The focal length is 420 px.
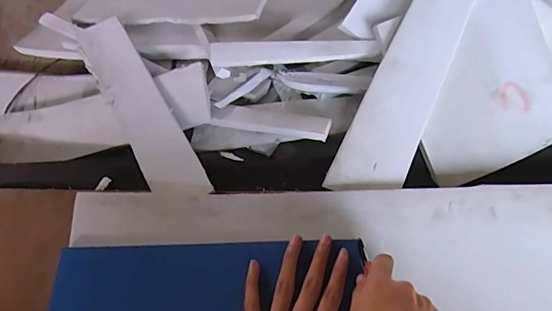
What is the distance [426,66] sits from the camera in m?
0.456

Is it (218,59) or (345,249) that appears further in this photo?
(218,59)

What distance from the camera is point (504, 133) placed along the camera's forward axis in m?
0.453

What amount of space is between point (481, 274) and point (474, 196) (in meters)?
0.074

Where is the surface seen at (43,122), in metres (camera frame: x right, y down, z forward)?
(-0.303, -0.042, 0.544)

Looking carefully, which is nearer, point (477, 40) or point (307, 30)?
point (477, 40)

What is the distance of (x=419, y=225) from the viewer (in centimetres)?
40.7

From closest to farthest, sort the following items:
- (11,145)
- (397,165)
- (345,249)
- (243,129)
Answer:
(345,249), (397,165), (243,129), (11,145)

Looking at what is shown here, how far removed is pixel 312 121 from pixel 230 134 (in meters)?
0.100

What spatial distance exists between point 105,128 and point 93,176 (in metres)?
0.063

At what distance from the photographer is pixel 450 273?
0.398 metres

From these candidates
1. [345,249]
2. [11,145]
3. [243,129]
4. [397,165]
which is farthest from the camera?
[11,145]

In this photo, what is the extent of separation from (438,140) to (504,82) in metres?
0.106

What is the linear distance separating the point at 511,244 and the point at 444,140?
12.1 centimetres

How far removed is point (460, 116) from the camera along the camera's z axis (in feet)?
1.488

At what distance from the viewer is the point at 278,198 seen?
0.423m

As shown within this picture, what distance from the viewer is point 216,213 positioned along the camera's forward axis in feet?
1.388

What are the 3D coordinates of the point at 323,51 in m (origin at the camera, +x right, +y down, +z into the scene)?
(0.054, -0.118, 0.475)

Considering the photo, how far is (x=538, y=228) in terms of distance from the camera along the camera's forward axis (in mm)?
402

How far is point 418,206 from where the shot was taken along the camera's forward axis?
0.413 meters

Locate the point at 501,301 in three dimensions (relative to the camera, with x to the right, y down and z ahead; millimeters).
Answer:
(208, 135, 386)

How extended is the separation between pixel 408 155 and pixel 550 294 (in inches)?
6.99

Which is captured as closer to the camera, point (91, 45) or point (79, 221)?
point (79, 221)
